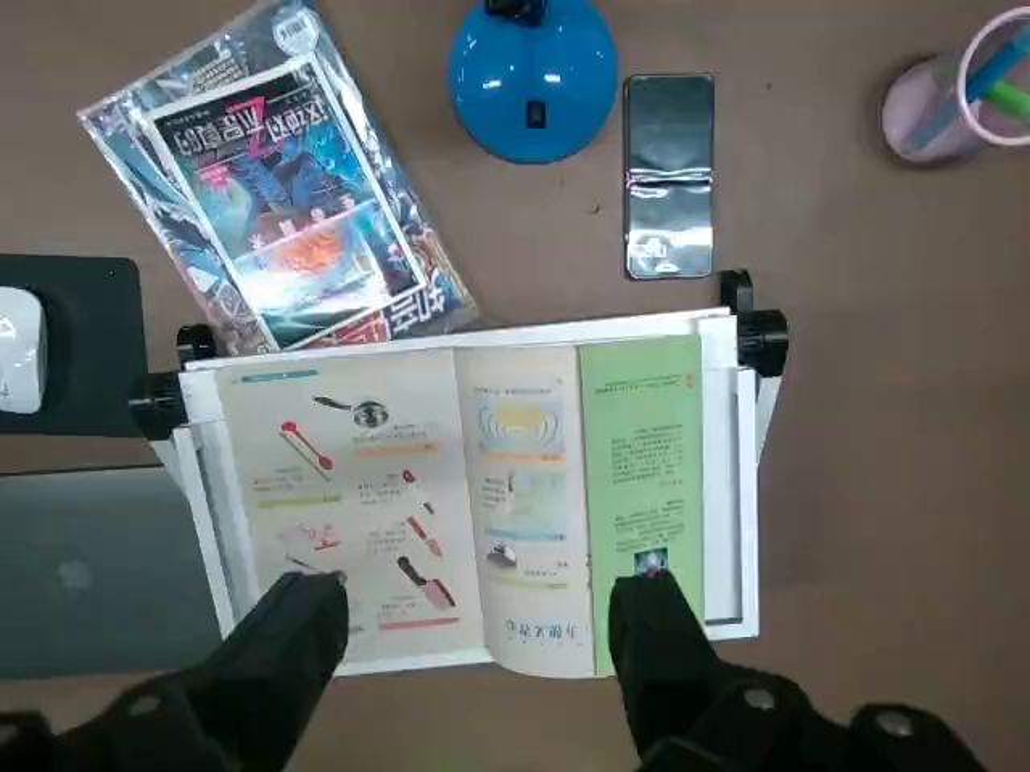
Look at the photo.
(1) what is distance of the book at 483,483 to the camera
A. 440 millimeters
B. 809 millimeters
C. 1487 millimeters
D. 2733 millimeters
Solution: A
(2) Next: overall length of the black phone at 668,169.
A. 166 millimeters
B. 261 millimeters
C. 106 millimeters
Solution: A
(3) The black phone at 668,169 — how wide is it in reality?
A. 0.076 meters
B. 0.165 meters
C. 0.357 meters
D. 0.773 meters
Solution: A
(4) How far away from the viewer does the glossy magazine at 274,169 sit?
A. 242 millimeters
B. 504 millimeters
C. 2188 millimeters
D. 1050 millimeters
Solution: B
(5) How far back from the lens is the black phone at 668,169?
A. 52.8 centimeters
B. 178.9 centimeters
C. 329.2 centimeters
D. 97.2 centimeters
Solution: A
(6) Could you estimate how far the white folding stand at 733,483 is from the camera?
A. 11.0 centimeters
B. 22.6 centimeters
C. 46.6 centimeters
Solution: C
